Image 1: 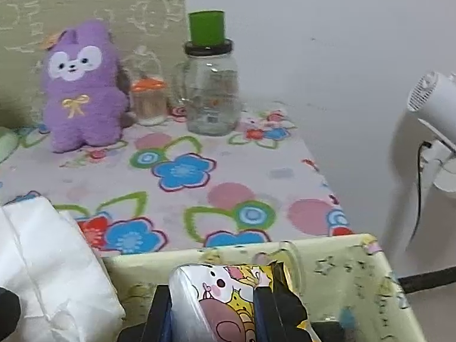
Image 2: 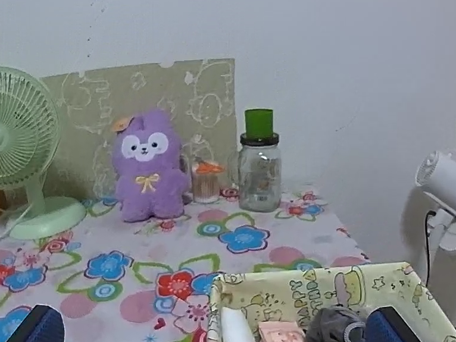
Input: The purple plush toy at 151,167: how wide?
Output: Around 12.5 centimetres.
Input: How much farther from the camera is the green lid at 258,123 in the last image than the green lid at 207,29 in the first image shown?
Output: 16.2 centimetres.
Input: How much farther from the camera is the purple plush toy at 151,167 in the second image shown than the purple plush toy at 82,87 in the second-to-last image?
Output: 14.9 centimetres.
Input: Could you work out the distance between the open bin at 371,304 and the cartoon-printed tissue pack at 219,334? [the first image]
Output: Around 14.4 centimetres.
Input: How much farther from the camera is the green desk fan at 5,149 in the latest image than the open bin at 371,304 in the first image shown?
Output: 32.3 centimetres.
